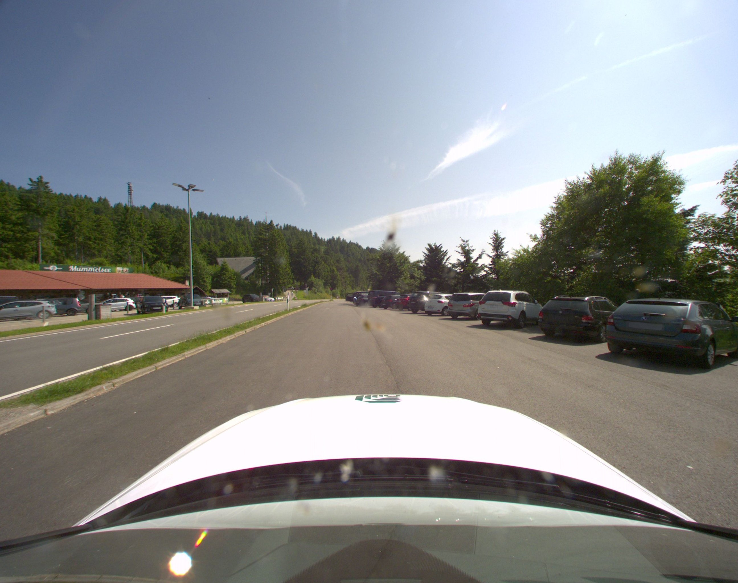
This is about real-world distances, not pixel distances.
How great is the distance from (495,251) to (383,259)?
672 inches

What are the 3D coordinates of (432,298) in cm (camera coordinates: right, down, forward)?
(402, 56, 1898)

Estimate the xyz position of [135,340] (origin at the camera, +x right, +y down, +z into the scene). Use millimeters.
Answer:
(-7898, 1640, 9147)

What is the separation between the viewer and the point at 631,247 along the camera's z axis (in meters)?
14.0

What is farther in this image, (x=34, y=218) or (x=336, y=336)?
(x=34, y=218)

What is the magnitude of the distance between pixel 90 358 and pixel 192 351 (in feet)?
7.19

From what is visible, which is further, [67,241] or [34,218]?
[67,241]

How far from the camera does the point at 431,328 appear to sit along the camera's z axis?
11.4m

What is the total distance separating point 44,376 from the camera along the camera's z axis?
5107mm

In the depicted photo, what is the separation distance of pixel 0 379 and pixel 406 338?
8716mm

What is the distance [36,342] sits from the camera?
30.1 feet

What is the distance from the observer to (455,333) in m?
9.98

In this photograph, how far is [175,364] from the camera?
5923mm

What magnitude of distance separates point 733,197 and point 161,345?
932 inches

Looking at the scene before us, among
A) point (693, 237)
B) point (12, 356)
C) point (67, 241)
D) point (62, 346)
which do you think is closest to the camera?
point (12, 356)

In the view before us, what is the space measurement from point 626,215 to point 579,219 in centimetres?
180

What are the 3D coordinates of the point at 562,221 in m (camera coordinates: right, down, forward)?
(10.36, -3.72, 15.20)

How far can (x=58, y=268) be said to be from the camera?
44200mm

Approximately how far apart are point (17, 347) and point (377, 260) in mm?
35878

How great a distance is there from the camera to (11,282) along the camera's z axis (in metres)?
37.6

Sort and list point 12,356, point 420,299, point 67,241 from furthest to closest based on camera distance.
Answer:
point 67,241
point 420,299
point 12,356

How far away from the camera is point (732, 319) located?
6.83 meters

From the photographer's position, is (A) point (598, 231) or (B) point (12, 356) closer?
(B) point (12, 356)
